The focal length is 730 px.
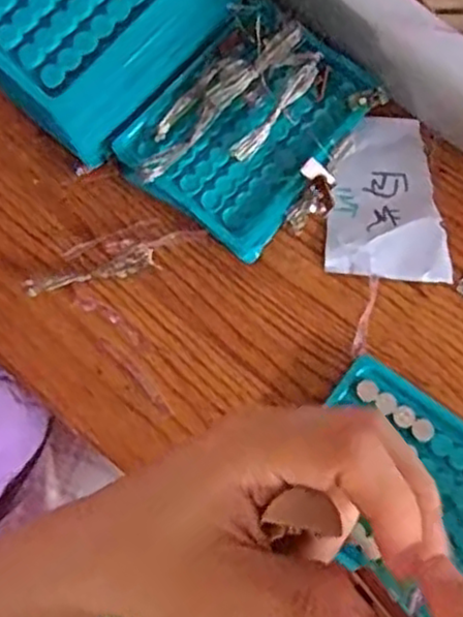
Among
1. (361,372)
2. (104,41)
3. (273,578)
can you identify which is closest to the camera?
(273,578)

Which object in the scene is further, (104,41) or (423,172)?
(423,172)

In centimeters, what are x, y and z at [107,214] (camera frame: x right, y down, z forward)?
(-7.2, -5.6, 42.9)

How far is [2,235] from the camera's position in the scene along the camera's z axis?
430mm

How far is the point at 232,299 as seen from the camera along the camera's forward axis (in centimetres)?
41.7

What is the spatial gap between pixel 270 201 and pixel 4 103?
0.177 meters

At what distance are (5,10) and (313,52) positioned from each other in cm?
16.5

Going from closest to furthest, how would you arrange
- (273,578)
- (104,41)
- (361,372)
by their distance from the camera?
(273,578) → (104,41) → (361,372)

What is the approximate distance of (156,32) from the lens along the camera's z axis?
369 millimetres

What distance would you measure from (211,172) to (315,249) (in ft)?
0.242

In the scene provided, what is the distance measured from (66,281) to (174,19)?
0.153 metres

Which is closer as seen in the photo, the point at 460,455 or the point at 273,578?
the point at 273,578

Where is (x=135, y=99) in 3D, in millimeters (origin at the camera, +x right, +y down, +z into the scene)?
(-52, -115, 401)

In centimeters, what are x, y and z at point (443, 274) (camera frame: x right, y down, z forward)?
(12.1, -2.0, 40.9)

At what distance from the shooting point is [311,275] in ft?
1.369

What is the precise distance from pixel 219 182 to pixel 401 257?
0.111 m

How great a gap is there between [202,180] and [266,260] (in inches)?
2.30

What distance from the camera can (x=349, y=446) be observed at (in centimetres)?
19.4

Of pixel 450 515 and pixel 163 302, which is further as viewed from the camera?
pixel 163 302

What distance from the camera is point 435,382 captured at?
400 millimetres

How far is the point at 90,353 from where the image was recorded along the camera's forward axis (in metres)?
0.413

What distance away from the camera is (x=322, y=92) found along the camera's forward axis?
1.365 ft

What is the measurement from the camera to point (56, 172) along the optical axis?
434 millimetres
